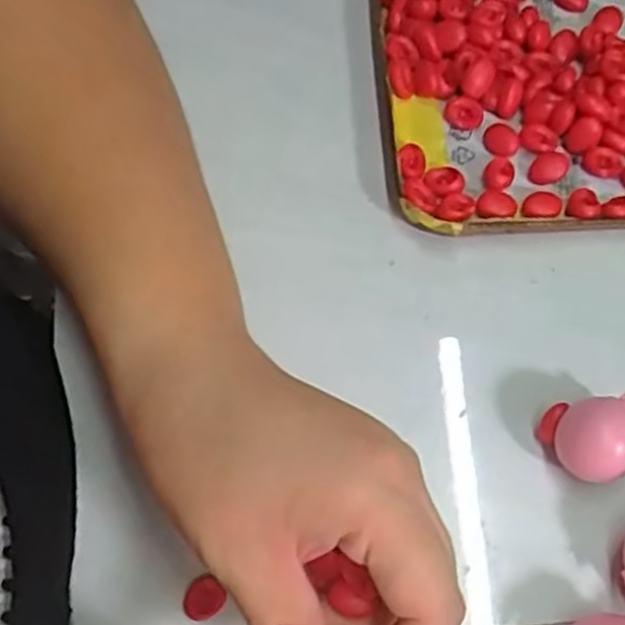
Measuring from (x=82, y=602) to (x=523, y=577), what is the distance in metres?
0.150

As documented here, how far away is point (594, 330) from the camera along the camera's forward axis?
0.943ft

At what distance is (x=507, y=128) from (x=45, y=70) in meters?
0.172

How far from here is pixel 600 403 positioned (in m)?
0.258

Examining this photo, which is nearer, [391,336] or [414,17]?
[391,336]

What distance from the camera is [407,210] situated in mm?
304

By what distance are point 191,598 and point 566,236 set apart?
0.194 meters

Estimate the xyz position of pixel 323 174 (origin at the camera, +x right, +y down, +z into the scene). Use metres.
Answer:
(0.005, -0.054, 0.322)

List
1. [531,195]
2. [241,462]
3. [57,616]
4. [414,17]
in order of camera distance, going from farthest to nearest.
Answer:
[414,17] → [531,195] → [57,616] → [241,462]

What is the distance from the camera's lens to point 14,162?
27.1 centimetres

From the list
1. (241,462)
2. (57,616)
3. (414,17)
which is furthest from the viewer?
(414,17)

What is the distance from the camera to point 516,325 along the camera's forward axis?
289 millimetres

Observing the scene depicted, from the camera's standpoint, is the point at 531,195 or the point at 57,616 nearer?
the point at 57,616

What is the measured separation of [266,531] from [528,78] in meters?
0.222

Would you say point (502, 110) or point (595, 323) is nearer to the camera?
point (595, 323)

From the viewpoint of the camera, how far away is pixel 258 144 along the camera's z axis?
330mm

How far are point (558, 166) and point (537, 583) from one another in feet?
0.535

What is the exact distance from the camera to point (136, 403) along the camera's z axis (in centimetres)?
21.3

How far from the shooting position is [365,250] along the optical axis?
12.11 inches

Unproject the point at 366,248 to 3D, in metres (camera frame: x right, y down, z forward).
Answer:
(0.022, -0.024, 0.307)

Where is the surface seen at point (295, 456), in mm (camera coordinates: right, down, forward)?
(-4, 37, 197)

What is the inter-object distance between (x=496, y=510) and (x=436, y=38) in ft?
0.633

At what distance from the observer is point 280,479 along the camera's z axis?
0.644 ft
